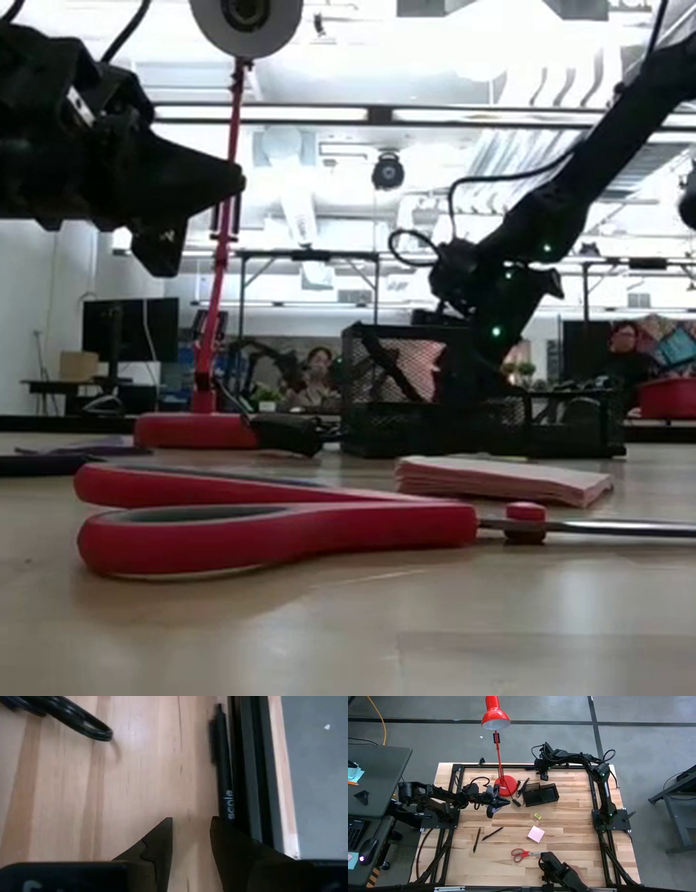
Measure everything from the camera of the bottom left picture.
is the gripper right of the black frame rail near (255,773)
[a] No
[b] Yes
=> [a] No
